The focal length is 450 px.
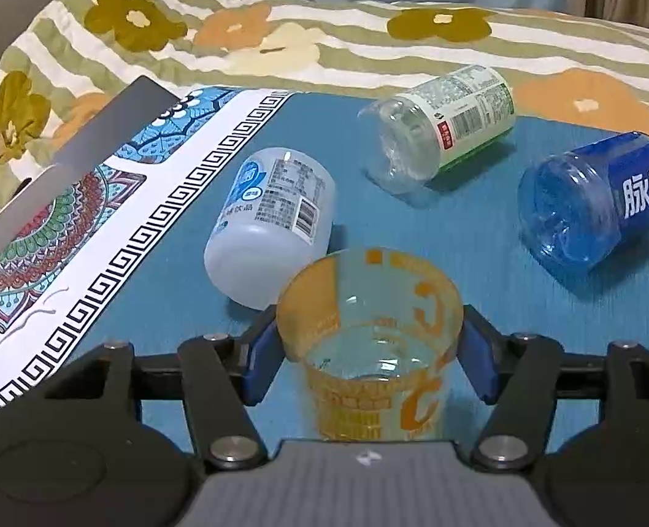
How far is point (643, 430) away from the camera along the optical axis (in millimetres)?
53

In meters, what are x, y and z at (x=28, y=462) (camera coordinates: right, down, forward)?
(-0.042, 0.029, 0.050)

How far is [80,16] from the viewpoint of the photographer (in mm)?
1010

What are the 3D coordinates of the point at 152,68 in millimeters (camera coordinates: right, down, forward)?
(-446, -476, 1024)

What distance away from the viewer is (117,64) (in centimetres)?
100.7

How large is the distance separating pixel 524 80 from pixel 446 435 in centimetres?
79.4

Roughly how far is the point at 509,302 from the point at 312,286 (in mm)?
137

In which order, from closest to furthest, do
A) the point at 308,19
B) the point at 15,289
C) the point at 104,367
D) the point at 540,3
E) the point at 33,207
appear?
the point at 104,367
the point at 15,289
the point at 33,207
the point at 308,19
the point at 540,3

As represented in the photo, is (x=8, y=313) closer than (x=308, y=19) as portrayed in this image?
Yes

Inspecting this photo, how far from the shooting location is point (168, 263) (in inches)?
11.38

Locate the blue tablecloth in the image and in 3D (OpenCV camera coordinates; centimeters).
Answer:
[484, 260], at (9.2, -0.1, 25.4)

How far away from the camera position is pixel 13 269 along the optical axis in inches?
11.58

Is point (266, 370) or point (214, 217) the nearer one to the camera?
point (266, 370)

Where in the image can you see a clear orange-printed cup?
(370, 352)

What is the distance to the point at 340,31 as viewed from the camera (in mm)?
1001

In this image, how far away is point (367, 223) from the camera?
289 millimetres

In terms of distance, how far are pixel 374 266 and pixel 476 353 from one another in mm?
46

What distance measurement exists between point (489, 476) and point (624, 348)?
0.165 ft

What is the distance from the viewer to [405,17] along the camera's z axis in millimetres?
1018
